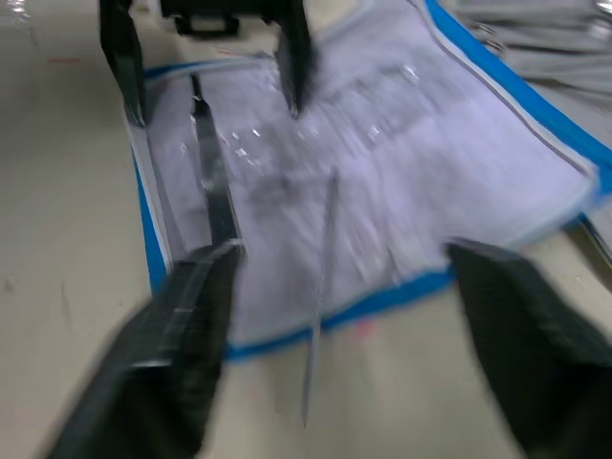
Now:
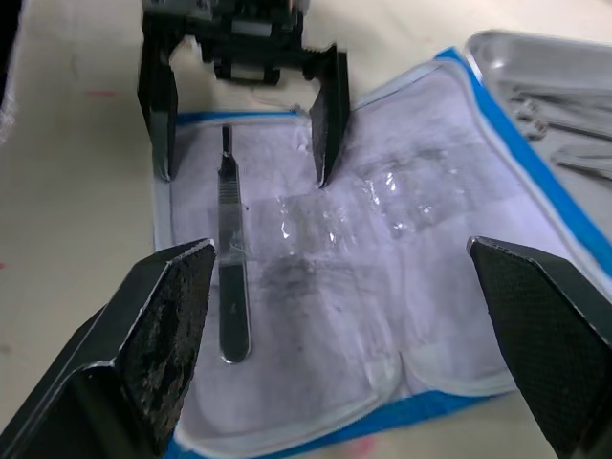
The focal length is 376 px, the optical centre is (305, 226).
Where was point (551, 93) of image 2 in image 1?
[505, 17]
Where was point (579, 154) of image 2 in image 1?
[536, 69]
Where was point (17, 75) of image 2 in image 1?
out of view
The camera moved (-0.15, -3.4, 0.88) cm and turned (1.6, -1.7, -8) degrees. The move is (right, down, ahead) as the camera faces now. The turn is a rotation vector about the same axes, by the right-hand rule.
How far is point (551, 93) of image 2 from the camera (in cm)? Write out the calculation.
Same point in image 1: (505, 17)
Lens distortion: small
Without the rotation = (505, 17) rotated by (-1.6, 1.7, 8) degrees = (543, 58)
Disparity in y = 58 - 93 = -35 px
Pixels from centre = 58 - 226 = -168 px
Depth = (focal length * move down - pixels from centre * move ahead) / disparity = (376 * (-3.4) - (-168) * 0.88) / (-35) = (-1278.4 - (-147.84)) / (-35) = -1130.56 / (-35) = 32.3 cm
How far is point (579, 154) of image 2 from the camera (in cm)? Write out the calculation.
Same point in image 1: (536, 69)
Lens distortion: small
Without the rotation = (536, 69) rotated by (-1.6, 1.7, 8) degrees = (568, 113)
Disparity in y = 113 - 154 = -41 px
Pixels from centre = 113 - 226 = -113 px
Depth = (focal length * move down - pixels from centre * move ahead) / disparity = (376 * (-3.4) - (-113) * 0.88) / (-41) = (-1278.4 - (-99.44)) / (-41) = -1178.96 / (-41) = 28.8 cm
